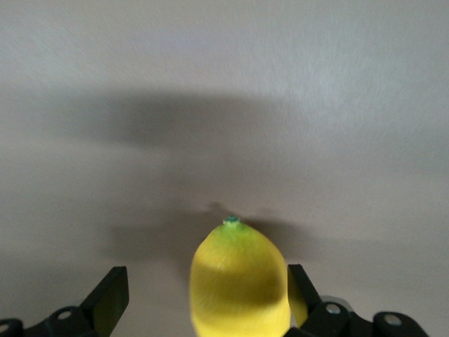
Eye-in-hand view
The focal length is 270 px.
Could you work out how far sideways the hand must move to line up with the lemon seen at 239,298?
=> Right 1.7 centimeters
